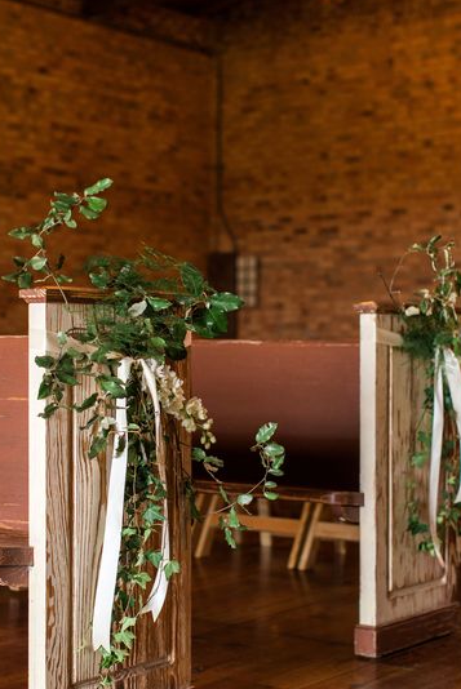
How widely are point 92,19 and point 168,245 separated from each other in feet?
7.08

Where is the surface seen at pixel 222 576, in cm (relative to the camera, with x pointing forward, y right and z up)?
(529, -3, -102)

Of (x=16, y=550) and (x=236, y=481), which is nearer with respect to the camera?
(x=16, y=550)

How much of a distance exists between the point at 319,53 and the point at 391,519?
7.83 m

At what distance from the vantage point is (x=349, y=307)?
1096 cm

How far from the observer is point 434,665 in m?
3.79

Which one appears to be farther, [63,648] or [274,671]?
[274,671]

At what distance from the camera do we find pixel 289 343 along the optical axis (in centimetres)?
438

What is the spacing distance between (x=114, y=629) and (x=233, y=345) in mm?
1793

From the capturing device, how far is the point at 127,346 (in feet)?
9.29

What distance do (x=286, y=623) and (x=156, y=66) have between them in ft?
25.7

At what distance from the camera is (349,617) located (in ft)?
14.6

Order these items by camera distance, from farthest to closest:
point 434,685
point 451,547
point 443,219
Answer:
point 443,219 > point 451,547 > point 434,685

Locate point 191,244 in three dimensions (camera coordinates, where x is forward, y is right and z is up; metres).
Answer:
(11.59, -0.37, 0.96)

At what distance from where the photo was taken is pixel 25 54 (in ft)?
32.9

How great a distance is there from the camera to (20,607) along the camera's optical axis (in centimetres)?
463

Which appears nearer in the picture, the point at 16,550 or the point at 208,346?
the point at 16,550

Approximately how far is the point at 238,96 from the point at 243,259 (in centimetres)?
160

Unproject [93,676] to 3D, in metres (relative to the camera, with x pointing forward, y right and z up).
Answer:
(2.88, -0.33, -0.80)

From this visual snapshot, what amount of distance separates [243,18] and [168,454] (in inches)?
369

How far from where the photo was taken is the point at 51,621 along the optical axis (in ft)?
9.09

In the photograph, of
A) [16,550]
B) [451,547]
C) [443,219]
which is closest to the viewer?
[16,550]

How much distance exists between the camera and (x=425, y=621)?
4100 millimetres
